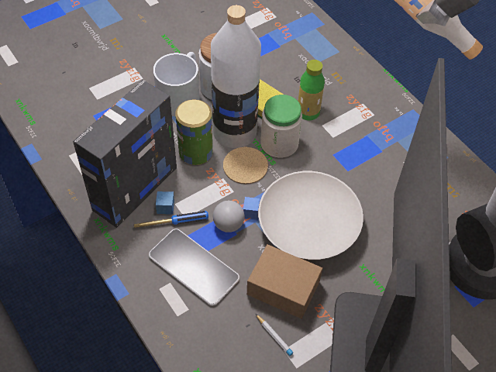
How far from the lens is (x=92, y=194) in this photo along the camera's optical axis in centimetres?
129.7

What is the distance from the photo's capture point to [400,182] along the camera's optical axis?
1232mm

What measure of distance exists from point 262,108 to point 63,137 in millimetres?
396

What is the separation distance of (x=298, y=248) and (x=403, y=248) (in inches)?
9.68

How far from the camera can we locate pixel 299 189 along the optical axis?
1378mm

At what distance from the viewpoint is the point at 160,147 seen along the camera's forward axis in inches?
51.82

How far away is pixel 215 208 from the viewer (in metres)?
1.315

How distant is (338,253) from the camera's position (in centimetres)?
127.3

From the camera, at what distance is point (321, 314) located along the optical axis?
49.27 inches

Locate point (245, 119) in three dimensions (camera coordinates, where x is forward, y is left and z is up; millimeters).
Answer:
(1386, 5, 124)

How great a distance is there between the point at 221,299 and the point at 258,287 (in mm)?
75

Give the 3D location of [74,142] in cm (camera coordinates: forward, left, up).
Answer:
(118.7, 27.8, 7.0)

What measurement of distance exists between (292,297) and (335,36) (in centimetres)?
67.4

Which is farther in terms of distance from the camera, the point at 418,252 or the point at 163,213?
the point at 163,213

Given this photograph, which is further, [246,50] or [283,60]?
[283,60]

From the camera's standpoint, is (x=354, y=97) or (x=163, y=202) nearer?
(x=163, y=202)

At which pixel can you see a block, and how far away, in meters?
(251, 208), 1.338 meters

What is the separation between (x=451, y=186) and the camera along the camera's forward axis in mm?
1409

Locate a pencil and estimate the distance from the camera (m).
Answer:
(275,335), 1.218 m
